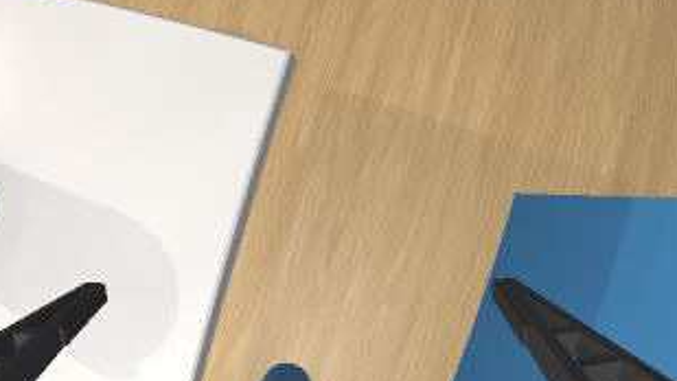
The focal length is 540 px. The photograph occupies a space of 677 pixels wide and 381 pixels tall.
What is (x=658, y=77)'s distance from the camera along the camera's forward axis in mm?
910

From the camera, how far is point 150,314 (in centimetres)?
28.3

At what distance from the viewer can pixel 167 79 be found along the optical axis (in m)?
0.282

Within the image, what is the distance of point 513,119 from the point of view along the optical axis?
3.030 ft

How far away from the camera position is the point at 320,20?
0.936 metres

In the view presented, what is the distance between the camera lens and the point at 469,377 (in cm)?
83.9
